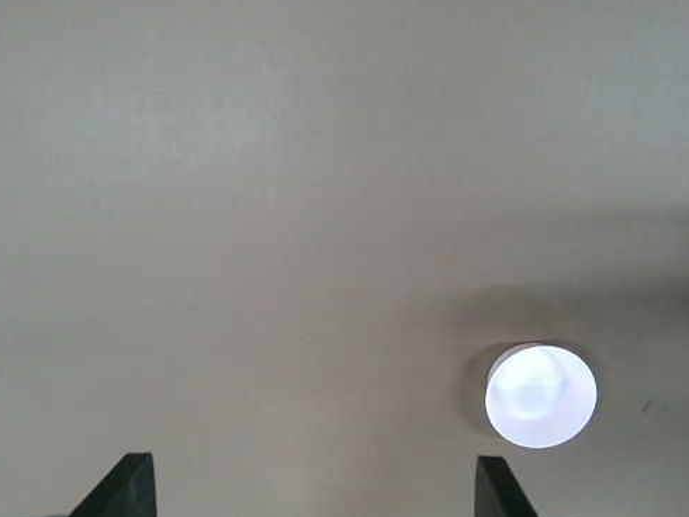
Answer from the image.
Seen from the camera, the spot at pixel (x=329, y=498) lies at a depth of 65.4 cm.
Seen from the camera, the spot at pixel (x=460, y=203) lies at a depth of 58.8 cm.
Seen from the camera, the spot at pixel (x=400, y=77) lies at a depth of 56.9 cm.
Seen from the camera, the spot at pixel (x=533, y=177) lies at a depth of 58.0 cm.
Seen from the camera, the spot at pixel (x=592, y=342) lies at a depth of 60.7 cm.
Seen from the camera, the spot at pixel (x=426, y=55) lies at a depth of 56.4 cm.
